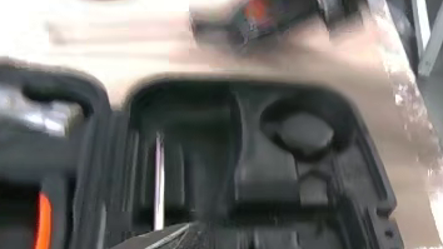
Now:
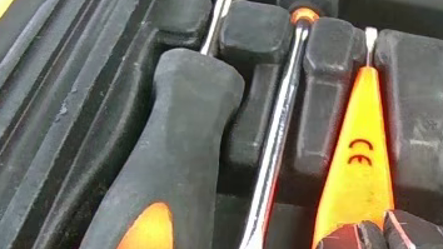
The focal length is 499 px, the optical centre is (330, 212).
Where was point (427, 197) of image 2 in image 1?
out of view
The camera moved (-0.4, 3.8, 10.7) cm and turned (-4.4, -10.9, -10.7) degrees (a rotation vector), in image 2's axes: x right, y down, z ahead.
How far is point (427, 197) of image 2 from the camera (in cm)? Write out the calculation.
In image 1: out of view, so can't triangulate
Estimated depth ≈ 11.8 cm
